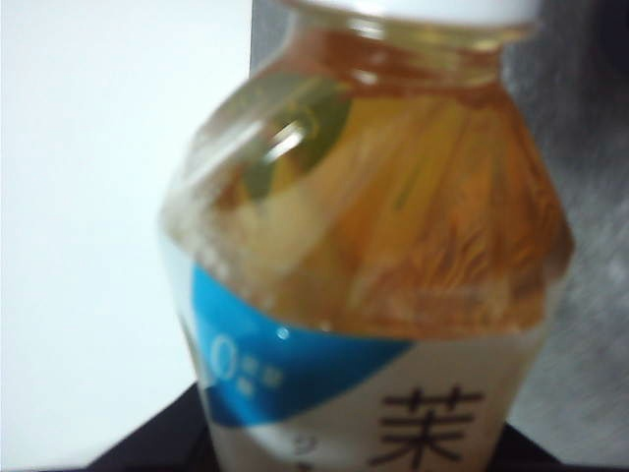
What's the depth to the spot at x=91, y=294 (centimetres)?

62.7 centimetres

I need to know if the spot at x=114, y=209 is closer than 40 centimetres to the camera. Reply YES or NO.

NO

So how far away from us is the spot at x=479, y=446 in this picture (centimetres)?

7.0 centimetres

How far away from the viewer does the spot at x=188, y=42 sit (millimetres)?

555 millimetres

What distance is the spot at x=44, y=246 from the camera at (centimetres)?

59.0 centimetres

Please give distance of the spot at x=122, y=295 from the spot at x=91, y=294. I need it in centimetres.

3.9 centimetres

